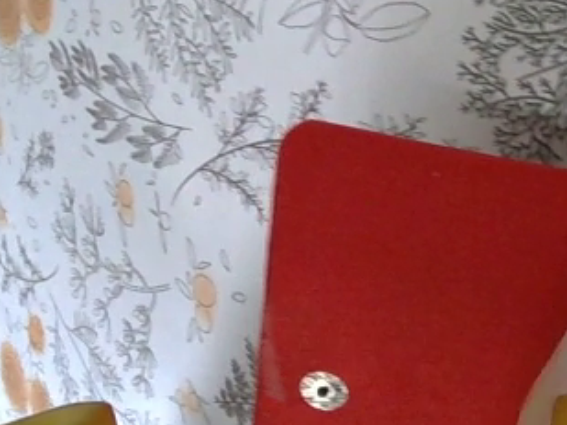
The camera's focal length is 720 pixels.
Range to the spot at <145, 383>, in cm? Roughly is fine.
28 centimetres, roughly.
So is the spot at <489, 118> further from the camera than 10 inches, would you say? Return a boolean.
false
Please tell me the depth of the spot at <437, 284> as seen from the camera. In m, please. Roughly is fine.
Roughly 0.13 metres from the viewpoint.
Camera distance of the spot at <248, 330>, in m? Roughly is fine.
I'd say 0.22 metres.
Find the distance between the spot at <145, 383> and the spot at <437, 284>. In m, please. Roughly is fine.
approx 0.18 metres
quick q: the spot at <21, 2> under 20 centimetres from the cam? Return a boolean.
false
